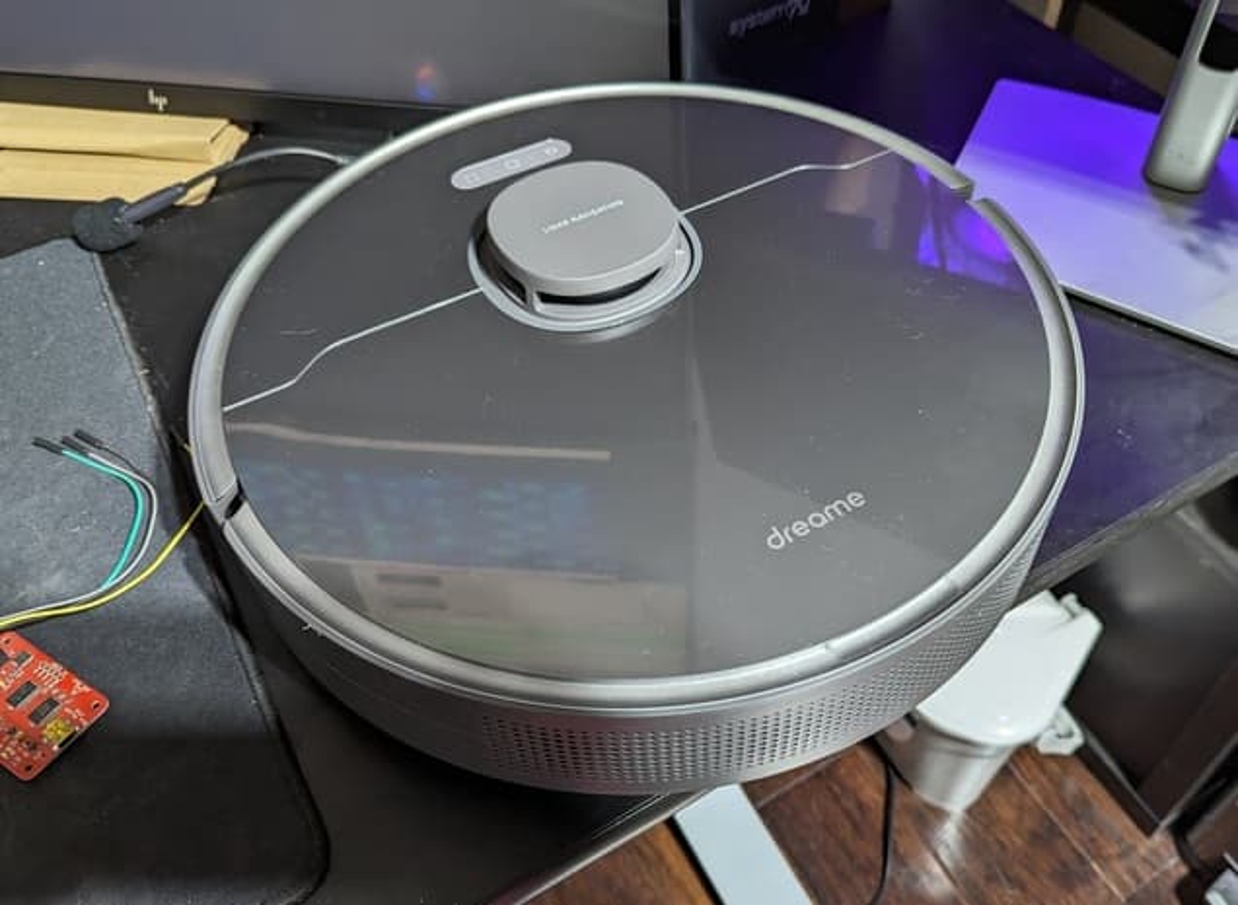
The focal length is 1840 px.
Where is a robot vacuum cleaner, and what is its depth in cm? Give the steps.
Position in the image: (635, 434)
Edges: (199, 450), (1079, 411)
Size in pixels = √((1079 - 199)² + (450 - 411)²) = 881 px
Actual size ≈ 35.4 cm
Depth = focal length · actual size / size in pixels = 1840 · 35.4 / 881 = 73.9 cm
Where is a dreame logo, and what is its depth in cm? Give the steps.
Position in the image: (814, 520)
Edges: (765, 545), (865, 497)
Size in pixels = √((865 - 765)² + (545 - 497)²) = 111 px
Actual size ≈ 4.2 cm
Depth = focal length · actual size / size in pixels = 1840 · 4.2 / 111 = 69.6 cm
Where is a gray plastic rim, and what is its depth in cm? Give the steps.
Position in the image: (633, 689)
Edges: (197, 471), (1077, 440)
Size in pixels = √((1077 - 197)² + (471 - 440)²) = 881 px
Actual size ≈ 33.1 cm
Depth = focal length · actual size / size in pixels = 1840 · 33.1 / 881 = 69.1 cm
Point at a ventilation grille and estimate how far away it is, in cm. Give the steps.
Position in the image: (746, 734)
Edges: (497, 773), (1011, 602)
Size in pixels = √((1011 - 497)² + (773 - 602)²) = 542 px
Actual size ≈ 20.0 cm
Depth = focal length · actual size / size in pixels = 1840 · 20.0 / 542 = 67.9 cm
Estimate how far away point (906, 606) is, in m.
0.678
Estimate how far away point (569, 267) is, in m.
0.773
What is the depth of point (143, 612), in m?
0.780
